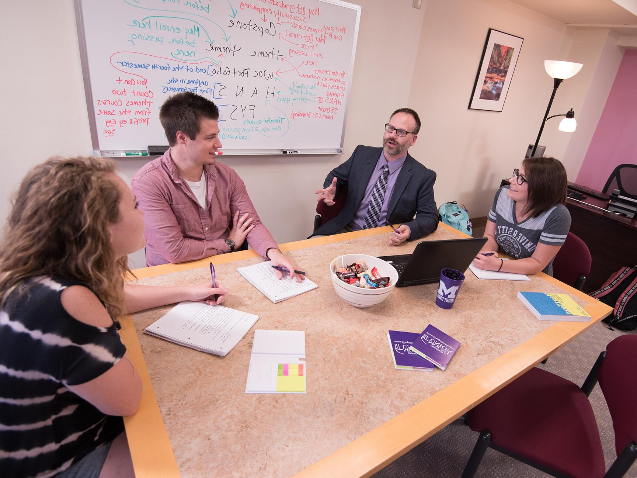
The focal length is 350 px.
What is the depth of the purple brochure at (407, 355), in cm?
102.7
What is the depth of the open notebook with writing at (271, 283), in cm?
130.9
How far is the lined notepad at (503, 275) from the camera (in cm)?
158.6
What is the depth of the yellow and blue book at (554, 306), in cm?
136.4
